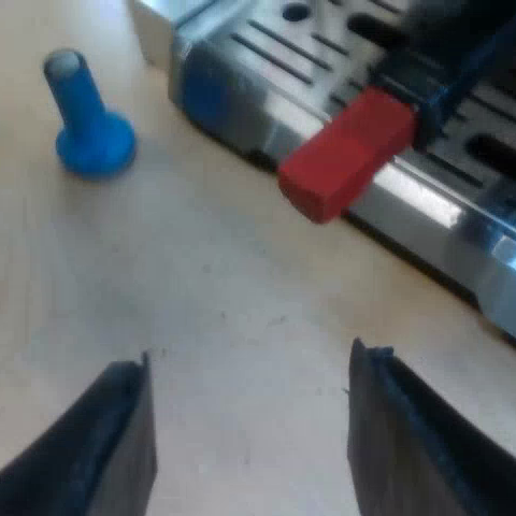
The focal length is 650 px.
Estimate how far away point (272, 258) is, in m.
0.368
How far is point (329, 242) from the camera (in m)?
0.370
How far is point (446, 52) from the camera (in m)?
0.216
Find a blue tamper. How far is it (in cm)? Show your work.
Position in the image: (87, 124)
Opposite edges: (80, 53), (101, 178)
Apparent size = √((101 - 80)² + (178 - 53)²) = 127 px
Real size ≈ 7.5 cm
Depth = focal length · real size / apparent size = 650 · 7.5 / 127 = 38.4 cm
